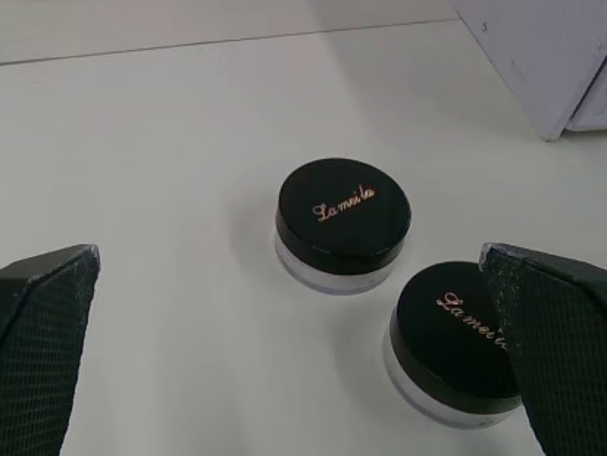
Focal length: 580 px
[request] Does the spot at (285, 437) fall at a range of less than 130 millimeters from the camera? (Y/N)
[reply] N
[request] Which is nearest the camera out of the spot at (498, 297) and the spot at (587, 331)?
[reply] spot at (587, 331)
[request] What is the depth value of the spot at (335, 58), in mm? Just the number.
[reply] 331
[request] Based on this photo, what's the distance between the spot at (312, 286) and the spot at (506, 287), in mm? Just the number.
[reply] 137
[request] The spot at (312, 286) — depth, in mm? Just the number.
[reply] 231
[request] distance from camera to the spot at (506, 287), in mm? Just the number.
[reply] 98
[request] From the camera, how far is the spot at (393, 41), in mm? Just the number.
[reply] 344
